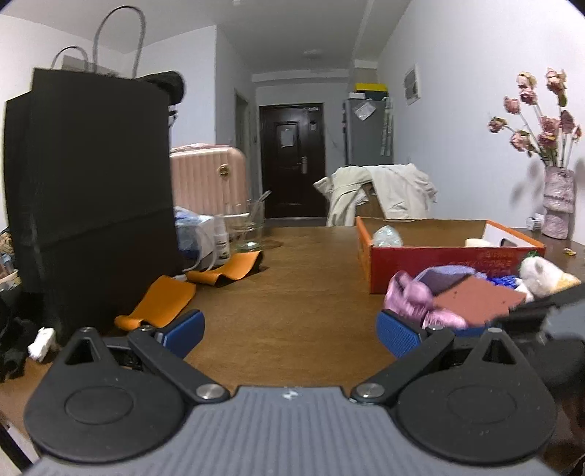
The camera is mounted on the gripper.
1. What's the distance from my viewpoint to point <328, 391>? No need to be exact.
Approximately 6 centimeters
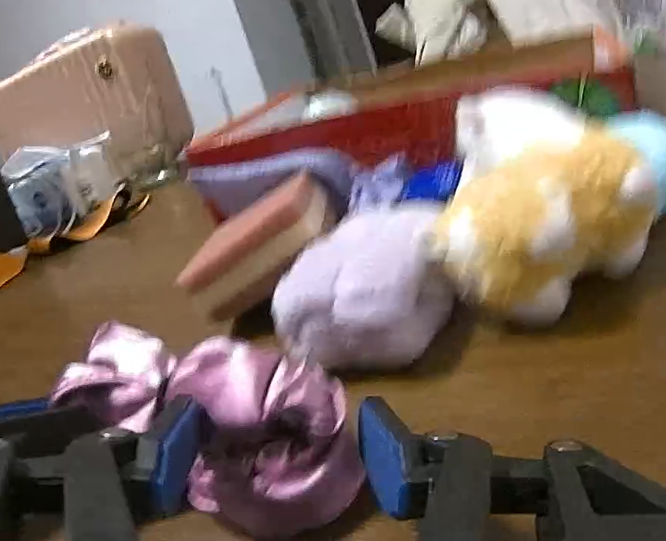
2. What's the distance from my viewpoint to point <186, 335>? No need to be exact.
Approximately 30 centimeters
